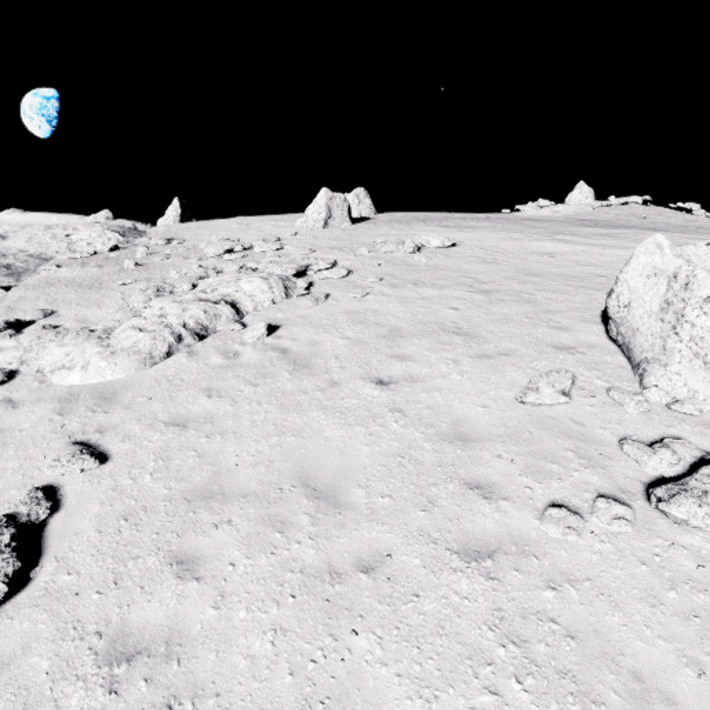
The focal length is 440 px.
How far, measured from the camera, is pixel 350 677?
14.3ft

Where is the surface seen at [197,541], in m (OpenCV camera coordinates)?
(-2.13, 2.52, 5.92)

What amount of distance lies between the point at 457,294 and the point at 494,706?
11131 mm

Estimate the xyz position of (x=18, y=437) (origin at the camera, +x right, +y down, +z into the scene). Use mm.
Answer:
(-6360, 1568, 8269)

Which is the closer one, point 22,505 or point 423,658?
point 423,658

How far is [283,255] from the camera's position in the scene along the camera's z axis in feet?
66.8

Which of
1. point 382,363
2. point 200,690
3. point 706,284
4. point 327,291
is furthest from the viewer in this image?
point 327,291

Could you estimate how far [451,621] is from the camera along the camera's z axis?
4.77m

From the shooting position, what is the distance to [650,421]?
750 centimetres

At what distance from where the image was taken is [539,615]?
15.6 ft

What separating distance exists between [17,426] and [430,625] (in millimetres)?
8543

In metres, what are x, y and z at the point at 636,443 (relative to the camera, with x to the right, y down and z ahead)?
(4.33, 1.36, 6.80)

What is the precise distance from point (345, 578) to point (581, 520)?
123 inches

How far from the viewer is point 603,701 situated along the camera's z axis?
406 cm

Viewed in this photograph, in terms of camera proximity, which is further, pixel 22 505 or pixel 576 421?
pixel 576 421

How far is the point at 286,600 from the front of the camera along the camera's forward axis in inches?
200

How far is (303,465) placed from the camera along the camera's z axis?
280 inches

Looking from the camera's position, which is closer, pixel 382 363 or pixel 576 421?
pixel 576 421

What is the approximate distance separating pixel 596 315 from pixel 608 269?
4845 mm

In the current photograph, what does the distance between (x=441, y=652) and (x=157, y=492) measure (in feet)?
15.2

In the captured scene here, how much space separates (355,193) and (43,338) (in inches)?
1000

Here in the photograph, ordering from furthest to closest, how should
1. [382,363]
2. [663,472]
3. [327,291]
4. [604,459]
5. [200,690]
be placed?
[327,291] > [382,363] > [604,459] > [663,472] > [200,690]

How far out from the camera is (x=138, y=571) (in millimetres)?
5556
